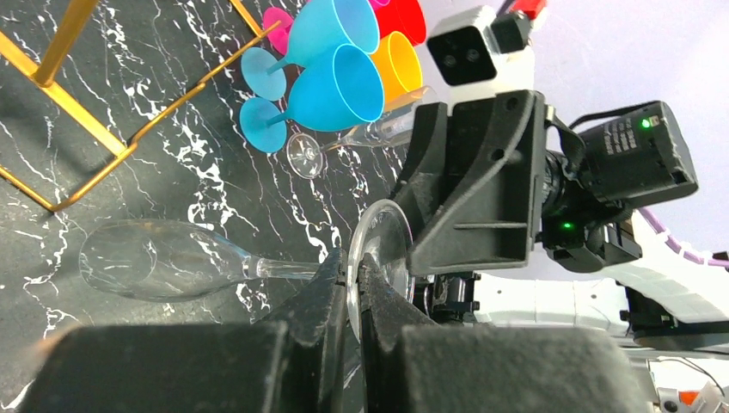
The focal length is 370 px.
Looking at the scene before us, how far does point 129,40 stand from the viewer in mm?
374

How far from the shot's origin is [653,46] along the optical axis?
579 mm

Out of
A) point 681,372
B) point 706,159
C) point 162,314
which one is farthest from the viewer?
point 681,372

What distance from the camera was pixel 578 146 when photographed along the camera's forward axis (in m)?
0.252

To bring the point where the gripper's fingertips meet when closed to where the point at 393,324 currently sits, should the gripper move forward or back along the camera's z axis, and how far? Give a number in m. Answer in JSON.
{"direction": "back", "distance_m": 0.075}

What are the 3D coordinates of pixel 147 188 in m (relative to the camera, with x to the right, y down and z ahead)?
(-0.208, -0.022, 0.365)

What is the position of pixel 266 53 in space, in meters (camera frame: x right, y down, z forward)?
(-0.127, -0.218, 0.516)

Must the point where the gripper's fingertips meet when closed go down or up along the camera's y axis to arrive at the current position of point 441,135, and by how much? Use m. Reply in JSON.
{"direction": "up", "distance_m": 0.067}

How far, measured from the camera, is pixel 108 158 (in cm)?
34.2

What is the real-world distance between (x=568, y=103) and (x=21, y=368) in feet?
2.657

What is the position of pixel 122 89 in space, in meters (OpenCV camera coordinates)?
(-0.231, -0.118, 0.361)

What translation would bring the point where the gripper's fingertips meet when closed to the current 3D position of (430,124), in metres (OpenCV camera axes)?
(0.050, -0.074, 0.094)

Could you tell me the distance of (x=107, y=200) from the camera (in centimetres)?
33.5

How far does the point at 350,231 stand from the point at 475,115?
0.382m

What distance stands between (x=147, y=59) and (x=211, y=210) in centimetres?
17.0

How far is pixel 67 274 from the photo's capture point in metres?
0.303

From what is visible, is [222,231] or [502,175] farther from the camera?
[222,231]

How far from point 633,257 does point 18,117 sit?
529 millimetres

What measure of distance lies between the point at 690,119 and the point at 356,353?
0.652 metres

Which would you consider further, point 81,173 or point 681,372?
point 681,372

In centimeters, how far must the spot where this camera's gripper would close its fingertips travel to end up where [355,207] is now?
47.0

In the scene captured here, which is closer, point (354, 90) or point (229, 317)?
point (229, 317)

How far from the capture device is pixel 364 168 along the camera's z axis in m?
0.659

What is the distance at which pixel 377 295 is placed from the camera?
0.093 m

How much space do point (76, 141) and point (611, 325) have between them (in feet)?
2.085

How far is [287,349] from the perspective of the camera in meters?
0.037

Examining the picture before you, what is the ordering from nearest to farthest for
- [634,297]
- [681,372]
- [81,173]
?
[81,173], [634,297], [681,372]
